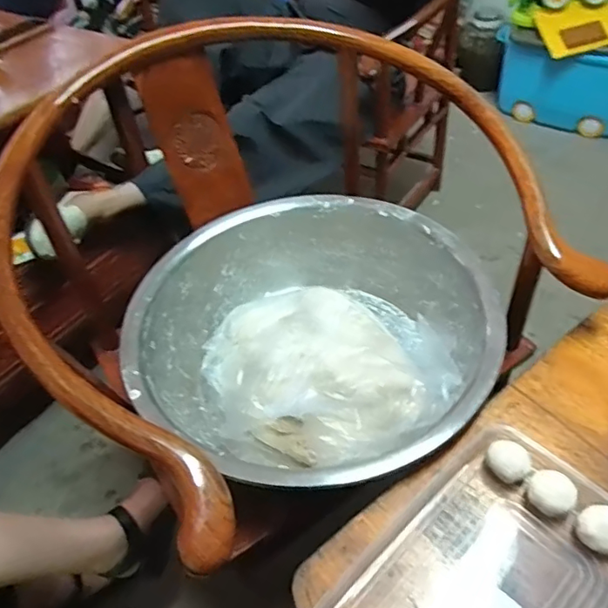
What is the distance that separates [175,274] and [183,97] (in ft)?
0.87

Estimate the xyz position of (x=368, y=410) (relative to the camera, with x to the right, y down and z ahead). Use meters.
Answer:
(0.079, 0.130, 0.659)

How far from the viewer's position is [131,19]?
143.8 cm

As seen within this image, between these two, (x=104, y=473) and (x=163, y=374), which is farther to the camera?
(x=104, y=473)

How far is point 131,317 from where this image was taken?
0.76m

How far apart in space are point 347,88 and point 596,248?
0.98 meters

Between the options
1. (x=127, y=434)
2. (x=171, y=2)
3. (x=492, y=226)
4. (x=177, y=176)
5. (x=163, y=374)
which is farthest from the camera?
(x=492, y=226)

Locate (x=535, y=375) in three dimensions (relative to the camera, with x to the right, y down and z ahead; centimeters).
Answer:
(28.6, 8.9, 66.9)

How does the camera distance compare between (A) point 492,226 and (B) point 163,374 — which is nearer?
(B) point 163,374

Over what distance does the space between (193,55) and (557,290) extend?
97.7cm

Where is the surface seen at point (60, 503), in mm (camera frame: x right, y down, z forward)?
(-505, 412, 1120)

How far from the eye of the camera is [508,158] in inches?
28.72

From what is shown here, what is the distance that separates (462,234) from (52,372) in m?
1.28

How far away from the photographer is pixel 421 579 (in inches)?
20.91

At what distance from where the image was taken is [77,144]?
5.147 ft

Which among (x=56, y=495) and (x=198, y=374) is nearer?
(x=198, y=374)

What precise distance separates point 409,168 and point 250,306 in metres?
1.01

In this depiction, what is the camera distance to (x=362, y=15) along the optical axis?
1.29 metres

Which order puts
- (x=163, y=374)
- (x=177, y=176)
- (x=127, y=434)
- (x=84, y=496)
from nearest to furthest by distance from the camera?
(x=127, y=434)
(x=163, y=374)
(x=177, y=176)
(x=84, y=496)

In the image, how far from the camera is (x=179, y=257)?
2.714ft

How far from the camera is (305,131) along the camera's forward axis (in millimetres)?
1277

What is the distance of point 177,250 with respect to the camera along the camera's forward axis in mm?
834

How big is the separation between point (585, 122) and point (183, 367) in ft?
5.72
